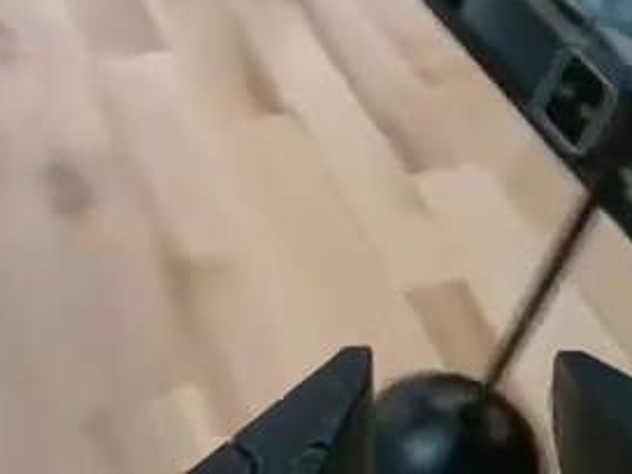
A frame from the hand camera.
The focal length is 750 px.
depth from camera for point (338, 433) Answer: 7.7 cm
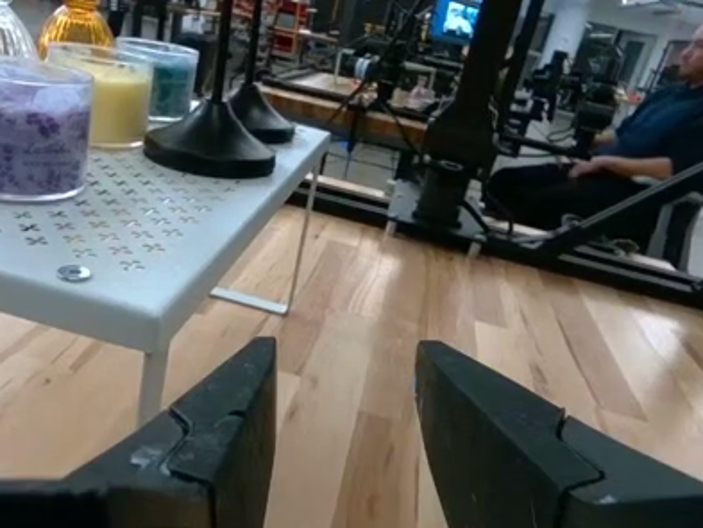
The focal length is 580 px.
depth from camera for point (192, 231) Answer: 21.9 cm
